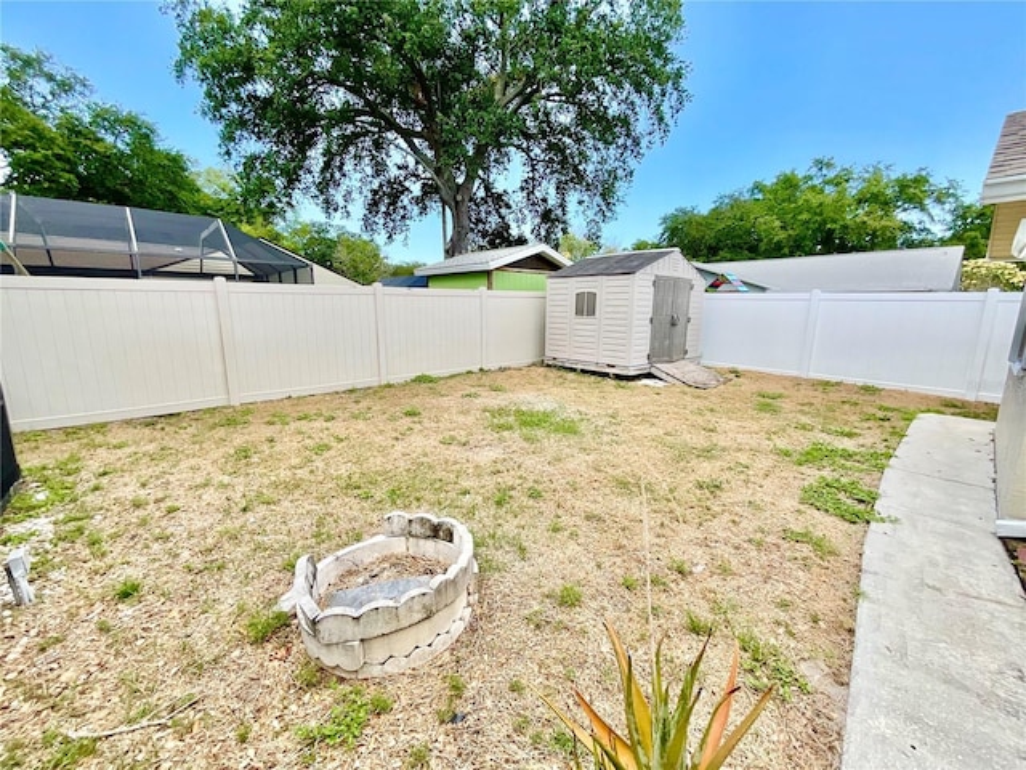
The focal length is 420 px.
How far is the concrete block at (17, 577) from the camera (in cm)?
199.2
